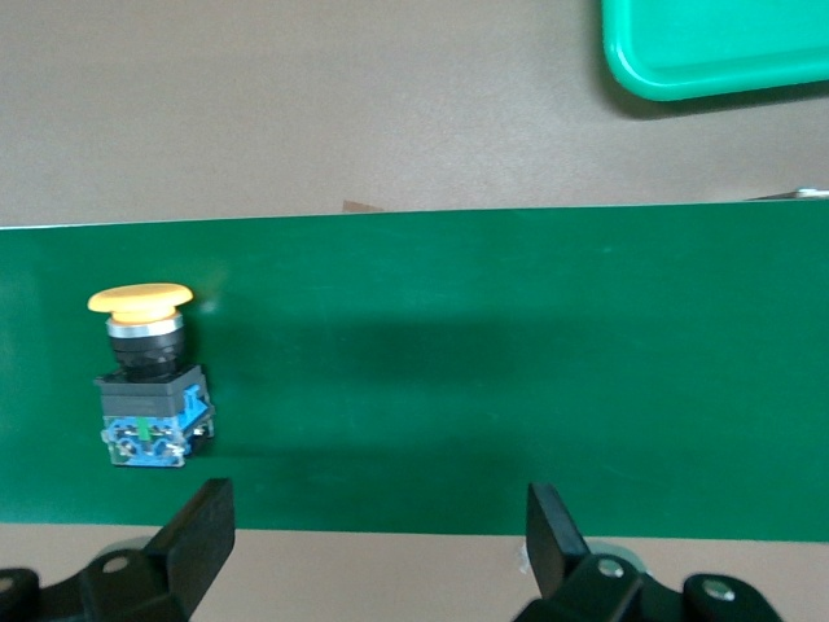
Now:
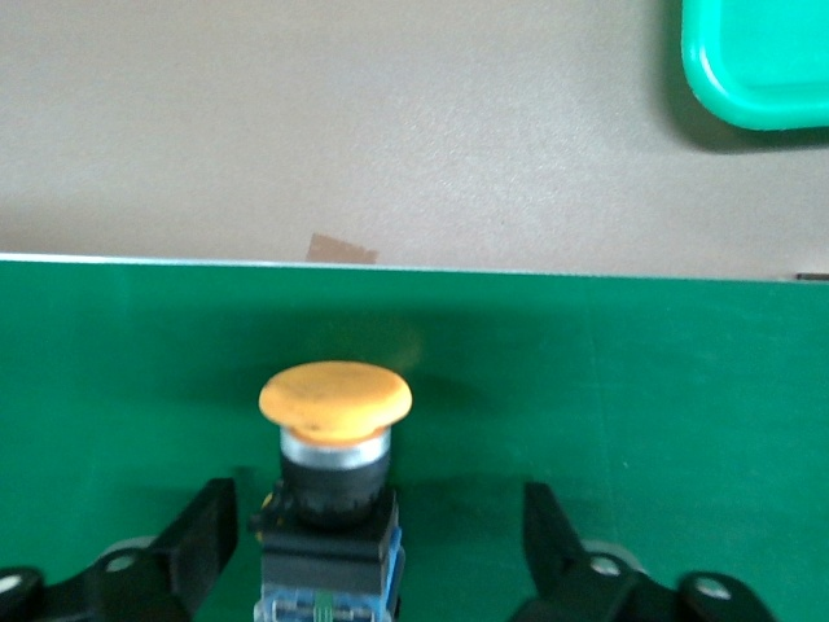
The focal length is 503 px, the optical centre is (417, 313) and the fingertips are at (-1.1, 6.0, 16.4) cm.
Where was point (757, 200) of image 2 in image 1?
[674, 153]
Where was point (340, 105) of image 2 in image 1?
[358, 103]
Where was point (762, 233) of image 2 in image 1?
[679, 178]
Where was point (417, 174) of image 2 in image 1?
[419, 150]
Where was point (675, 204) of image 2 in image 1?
[613, 160]
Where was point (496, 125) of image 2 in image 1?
[476, 109]
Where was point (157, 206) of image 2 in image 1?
[226, 188]
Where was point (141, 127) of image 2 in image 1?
[210, 129]
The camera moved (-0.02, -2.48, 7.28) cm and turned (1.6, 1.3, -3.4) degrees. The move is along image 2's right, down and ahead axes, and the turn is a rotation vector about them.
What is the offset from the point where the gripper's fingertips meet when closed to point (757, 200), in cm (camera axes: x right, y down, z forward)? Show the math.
In image 1: (674, 153)
Lens distortion: small
Without the rotation = (674, 153) rotated by (-1.6, -1.3, 3.4) degrees = (666, 185)
Shift in x = 666 - 757 = -91 px
Pixels from centre = 666 - 417 = 249 px
Depth = (focal length * move right - pixels from centre * move ahead) / shift = (503 * (-0.02) - 249 * 7.28) / (-91) = (-10.06 - 1812.72) / (-91) = -1822.78 / (-91) = 20.0 cm
Right of the camera: about 13.7 cm
Down from the camera: about -4.5 cm
Offset = (right, down, depth) - fingertips = (13.7, -4.5, 20.0) - (-1.1, 6.0, 16.4) = (14.8, -10.5, 3.6) cm
If I closed now, would that point be between the fingertips? no
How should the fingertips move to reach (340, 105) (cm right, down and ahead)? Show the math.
In image 1: (358, 103)
Lens distortion: small
Without the rotation = (358, 103) rotated by (-1.6, -1.3, 3.4) degrees = (359, 115)
Shift in x = 359 - 340 = 19 px
Pixels from centre = 359 - 417 = -58 px
Depth = (focal length * move right - pixels from centre * move ahead) / shift = (503 * (-0.02) - (-58) * 7.28) / 19 = (-10.06 - (-422.24)) / 19 = 412.18 / 19 = 21.7 cm
Right of the camera = (x - centre x) * depth / focal length = (340 - 417) * 21.7 / 503 = -3.3 cm
Down from the camera = (y - centre y) * depth / focal length = (105 - 313) * 21.7 / 503 = -9.0 cm
Offset = (right, down, depth) - fingertips = (-3.3, -9.0, 21.7) - (-1.1, 6.0, 16.4) = (-2.2, -15.0, 5.3) cm
If I closed now, would that point be between the fingertips? no
